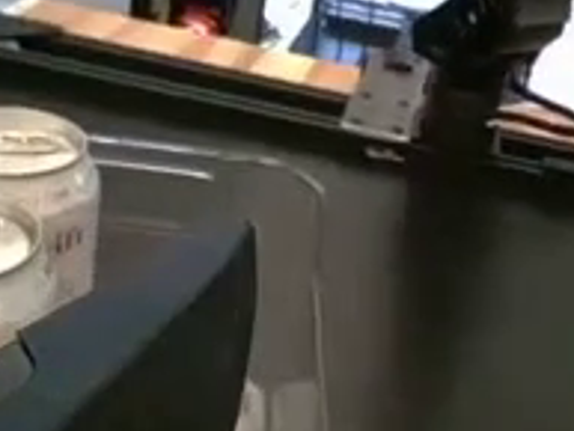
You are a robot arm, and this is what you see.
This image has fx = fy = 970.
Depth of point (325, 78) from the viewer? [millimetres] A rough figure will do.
815 millimetres

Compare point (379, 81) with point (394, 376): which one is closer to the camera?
point (394, 376)

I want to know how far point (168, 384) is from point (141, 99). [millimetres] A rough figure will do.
660 millimetres

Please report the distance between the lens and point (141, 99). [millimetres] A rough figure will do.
728 millimetres

